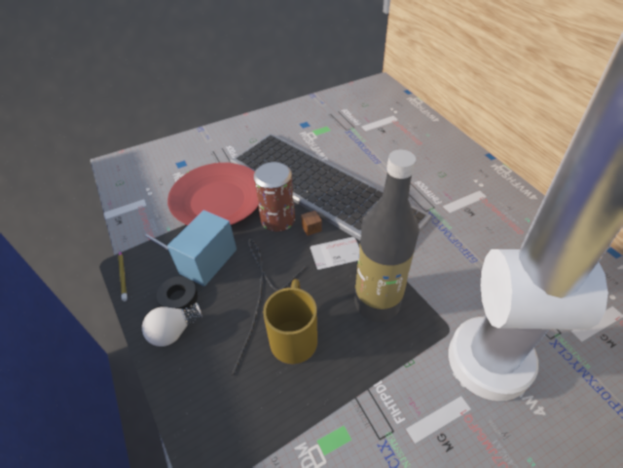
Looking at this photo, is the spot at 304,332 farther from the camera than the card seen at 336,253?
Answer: Nope
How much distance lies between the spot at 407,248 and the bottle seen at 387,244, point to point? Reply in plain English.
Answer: Around 2.8cm, point to point.
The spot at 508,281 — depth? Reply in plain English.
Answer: Close to 44.6cm.
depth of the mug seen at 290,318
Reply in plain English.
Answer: I'd estimate 66.9cm.
